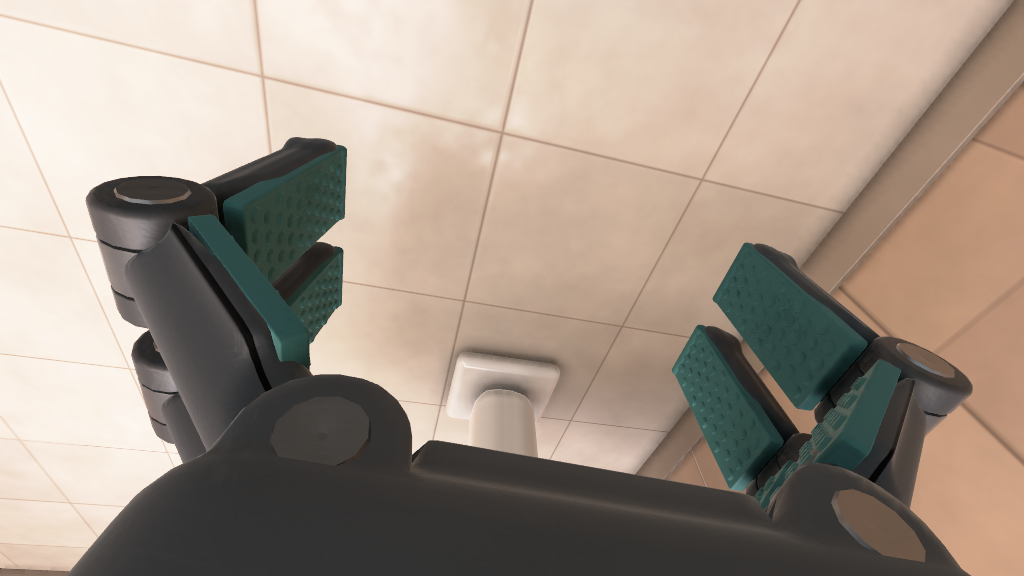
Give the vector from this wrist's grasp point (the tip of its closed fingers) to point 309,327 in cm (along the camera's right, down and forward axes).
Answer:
(-6.0, 1.5, -1.6)

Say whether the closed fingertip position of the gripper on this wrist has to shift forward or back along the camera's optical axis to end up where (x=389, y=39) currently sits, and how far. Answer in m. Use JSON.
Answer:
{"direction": "forward", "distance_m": 0.400}

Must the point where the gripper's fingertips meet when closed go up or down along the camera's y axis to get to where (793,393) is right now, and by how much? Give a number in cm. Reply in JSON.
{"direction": "down", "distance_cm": 2.8}

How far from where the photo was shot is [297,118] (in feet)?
1.911

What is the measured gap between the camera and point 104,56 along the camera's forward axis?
20.82 inches

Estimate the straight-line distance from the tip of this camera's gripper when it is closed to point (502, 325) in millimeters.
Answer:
710

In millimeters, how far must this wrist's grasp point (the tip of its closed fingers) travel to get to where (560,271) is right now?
635

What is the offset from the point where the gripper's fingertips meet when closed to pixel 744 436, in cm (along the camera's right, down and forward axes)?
(5.2, 4.2, -2.3)

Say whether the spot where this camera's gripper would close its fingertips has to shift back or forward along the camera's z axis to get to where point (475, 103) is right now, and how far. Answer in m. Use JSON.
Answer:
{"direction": "forward", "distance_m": 0.450}

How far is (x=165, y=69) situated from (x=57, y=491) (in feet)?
4.289

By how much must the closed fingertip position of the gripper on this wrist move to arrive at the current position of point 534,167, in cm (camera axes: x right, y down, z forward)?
(2.8, -17.7, 50.9)

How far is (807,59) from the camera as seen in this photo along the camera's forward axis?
0.560 metres

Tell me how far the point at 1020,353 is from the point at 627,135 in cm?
51.6

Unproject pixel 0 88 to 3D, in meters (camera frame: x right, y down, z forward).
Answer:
(-0.660, -0.257, 0.547)

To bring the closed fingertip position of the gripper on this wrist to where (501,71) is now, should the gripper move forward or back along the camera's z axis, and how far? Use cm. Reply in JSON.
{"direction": "forward", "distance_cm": 42.6}

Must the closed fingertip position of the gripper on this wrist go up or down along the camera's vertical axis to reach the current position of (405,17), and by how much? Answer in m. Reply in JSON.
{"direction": "up", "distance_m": 0.324}

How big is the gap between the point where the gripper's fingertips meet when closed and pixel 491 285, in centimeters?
64.5

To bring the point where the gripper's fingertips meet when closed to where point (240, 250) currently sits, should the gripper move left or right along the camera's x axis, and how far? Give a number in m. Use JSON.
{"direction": "left", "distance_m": 0.045}

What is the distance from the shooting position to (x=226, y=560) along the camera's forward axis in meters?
0.027

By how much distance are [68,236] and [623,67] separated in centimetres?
89.3
